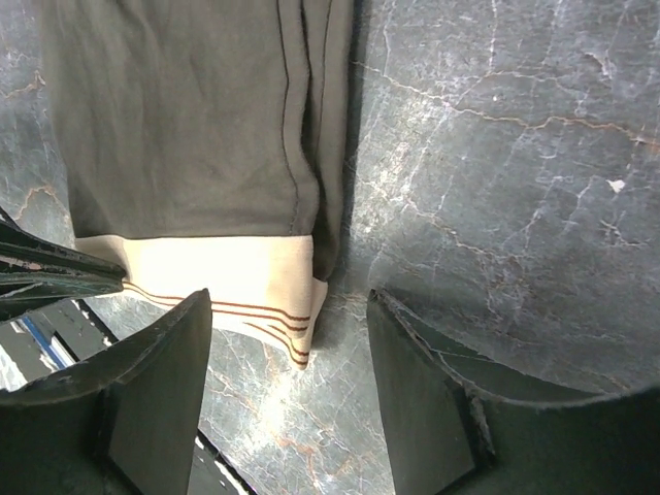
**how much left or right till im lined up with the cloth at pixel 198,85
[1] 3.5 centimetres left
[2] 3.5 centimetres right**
[1] 3.5 centimetres left

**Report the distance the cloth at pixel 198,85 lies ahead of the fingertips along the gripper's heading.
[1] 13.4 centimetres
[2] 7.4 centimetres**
[2] 7.4 centimetres

